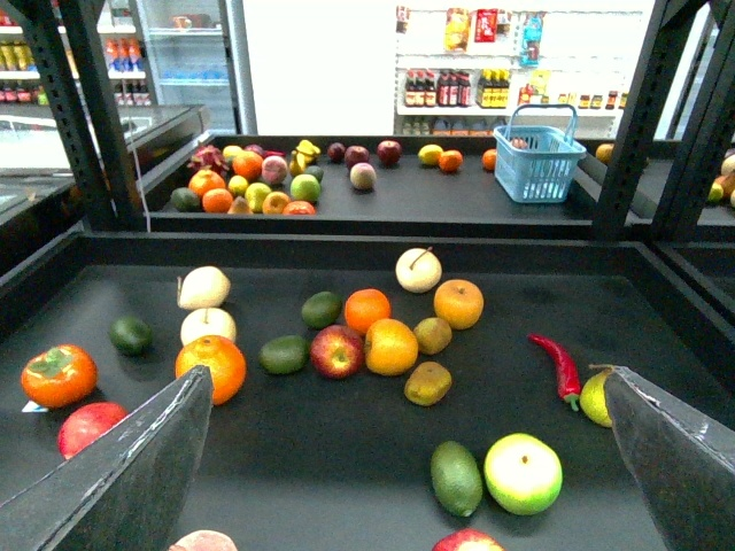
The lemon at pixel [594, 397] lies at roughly 23.9 inches from the camera.
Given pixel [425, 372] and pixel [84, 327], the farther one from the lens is pixel [84, 327].
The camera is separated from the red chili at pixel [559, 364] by 27.3 inches.
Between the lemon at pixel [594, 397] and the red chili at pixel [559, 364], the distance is 3.6 inches.
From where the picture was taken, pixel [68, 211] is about 39.5 inches away.
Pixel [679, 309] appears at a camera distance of 31.4 inches.
